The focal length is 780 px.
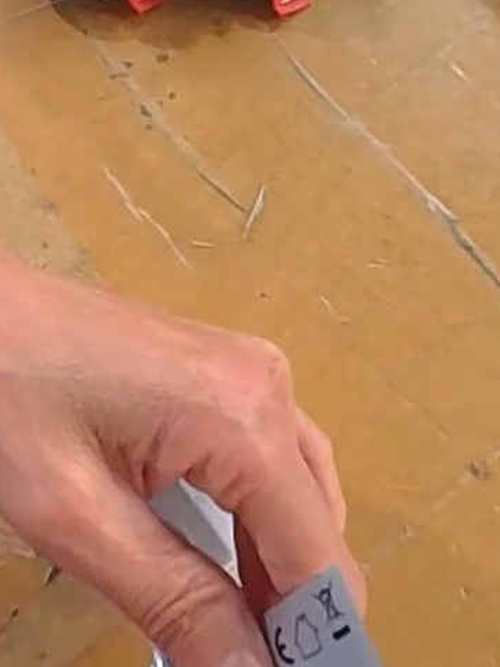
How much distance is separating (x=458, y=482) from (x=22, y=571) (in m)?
0.14

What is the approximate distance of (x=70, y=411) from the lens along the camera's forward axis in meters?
0.16

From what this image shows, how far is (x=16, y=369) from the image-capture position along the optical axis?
0.552ft

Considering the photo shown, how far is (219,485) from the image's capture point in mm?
162

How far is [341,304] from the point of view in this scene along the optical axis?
0.917 ft

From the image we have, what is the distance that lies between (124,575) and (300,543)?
0.04 metres

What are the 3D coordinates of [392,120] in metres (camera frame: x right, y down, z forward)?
(0.056, -0.084, 0.303)

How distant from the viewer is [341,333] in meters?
0.28

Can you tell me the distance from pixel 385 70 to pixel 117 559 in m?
0.23

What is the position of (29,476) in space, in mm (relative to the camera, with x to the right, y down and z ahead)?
(-44, 28, 162)

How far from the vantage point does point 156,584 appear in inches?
6.56

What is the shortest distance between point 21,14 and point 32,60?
27 mm

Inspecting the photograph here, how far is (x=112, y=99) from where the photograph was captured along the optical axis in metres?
0.31

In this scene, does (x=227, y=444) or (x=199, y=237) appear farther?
(x=199, y=237)

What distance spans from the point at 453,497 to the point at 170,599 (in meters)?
0.12

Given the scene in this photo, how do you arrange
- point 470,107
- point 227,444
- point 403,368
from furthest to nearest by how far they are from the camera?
point 470,107 > point 403,368 > point 227,444

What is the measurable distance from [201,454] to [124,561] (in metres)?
0.03

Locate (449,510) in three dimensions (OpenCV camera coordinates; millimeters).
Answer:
(60, 52, 260)

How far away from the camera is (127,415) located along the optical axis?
163mm

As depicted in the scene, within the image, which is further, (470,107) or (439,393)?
(470,107)

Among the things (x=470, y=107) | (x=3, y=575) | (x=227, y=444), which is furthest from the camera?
(x=470, y=107)

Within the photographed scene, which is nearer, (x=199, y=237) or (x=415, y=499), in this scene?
(x=415, y=499)

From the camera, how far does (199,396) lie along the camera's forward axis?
6.27 inches
